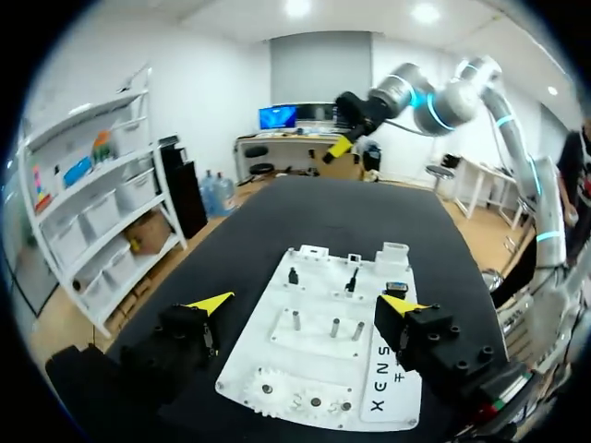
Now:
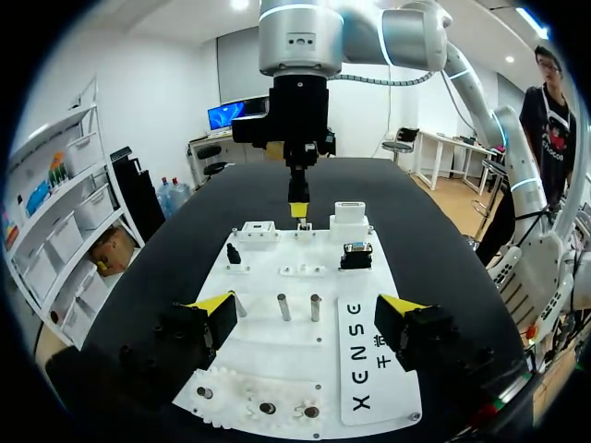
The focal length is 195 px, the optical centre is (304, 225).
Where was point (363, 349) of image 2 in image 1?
[386, 366]
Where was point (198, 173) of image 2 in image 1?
[242, 169]
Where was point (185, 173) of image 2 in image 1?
[229, 169]
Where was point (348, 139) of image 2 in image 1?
[394, 158]
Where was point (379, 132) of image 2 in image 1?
[424, 153]
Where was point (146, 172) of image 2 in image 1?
[192, 162]
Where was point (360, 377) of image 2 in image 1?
[380, 387]
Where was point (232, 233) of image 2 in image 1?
[288, 251]
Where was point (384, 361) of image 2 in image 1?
[400, 377]
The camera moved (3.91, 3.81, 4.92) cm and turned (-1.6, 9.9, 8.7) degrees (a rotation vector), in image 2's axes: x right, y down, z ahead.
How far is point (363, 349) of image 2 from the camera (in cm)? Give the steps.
Same point in image 1: (386, 366)
Lens distortion: too large to triangulate
Depth by eye ≈ 15.6 cm
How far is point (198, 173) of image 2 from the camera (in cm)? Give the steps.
Same point in image 1: (242, 169)
Lens distortion: too large to triangulate
Depth by eye ≈ 240.0 cm
